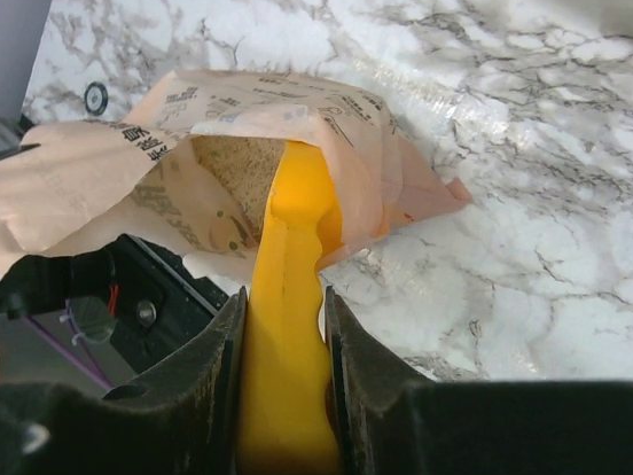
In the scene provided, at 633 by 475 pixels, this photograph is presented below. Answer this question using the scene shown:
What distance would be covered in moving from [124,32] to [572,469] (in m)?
0.584

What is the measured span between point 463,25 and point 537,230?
162 mm

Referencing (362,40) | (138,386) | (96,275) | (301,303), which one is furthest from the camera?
(96,275)

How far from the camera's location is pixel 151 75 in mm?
489

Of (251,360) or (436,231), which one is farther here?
(436,231)

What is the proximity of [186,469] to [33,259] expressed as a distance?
0.432m

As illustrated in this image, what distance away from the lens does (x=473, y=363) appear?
35.0 cm

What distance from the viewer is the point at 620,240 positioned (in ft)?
0.989

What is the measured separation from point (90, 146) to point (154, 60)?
0.309 metres

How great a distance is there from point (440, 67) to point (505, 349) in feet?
0.724

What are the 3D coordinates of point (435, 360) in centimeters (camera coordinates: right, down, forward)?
(9.6, 10.0, 36.4)

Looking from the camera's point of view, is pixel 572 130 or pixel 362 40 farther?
pixel 362 40

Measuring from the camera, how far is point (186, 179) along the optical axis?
0.289 meters

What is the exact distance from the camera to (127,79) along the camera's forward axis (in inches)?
19.94

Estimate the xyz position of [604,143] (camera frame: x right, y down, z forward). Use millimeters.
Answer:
(194, -63, 303)

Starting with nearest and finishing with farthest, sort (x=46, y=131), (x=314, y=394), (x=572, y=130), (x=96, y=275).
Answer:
1. (x=314, y=394)
2. (x=46, y=131)
3. (x=572, y=130)
4. (x=96, y=275)

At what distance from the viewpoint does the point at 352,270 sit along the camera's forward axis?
393mm

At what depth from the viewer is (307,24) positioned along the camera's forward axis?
1.307 ft

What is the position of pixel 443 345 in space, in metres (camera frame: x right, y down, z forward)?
(0.101, 0.087, 0.360)

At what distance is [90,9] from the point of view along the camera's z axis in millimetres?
528

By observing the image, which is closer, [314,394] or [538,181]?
[314,394]

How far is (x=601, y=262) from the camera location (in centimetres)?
30.7
